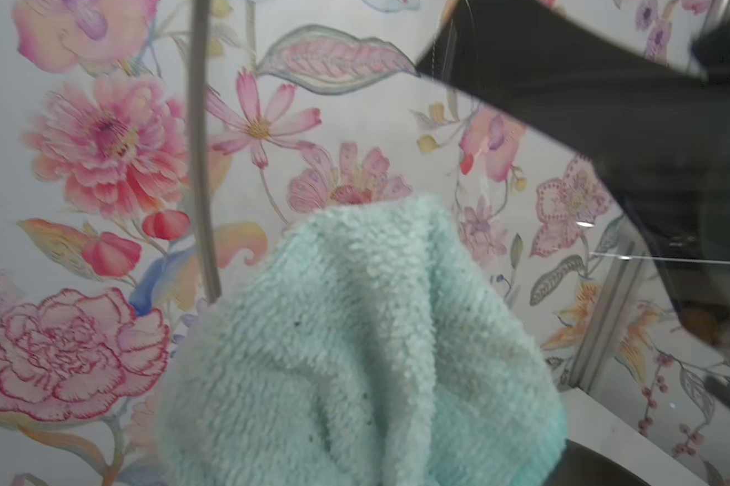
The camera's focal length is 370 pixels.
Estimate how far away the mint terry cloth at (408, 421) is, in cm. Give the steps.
True span ~ 9.7 cm
Endpoints: (156, 432), (564, 415)
Apparent span = sqrt((564 - 156)**2 + (432 - 415)**2) = 408 px
Depth = focal length * true span / apparent span = 370 * 9.7 / 408 = 8.8 cm
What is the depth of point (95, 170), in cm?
30.5
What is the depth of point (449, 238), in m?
0.088
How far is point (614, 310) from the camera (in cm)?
64.1
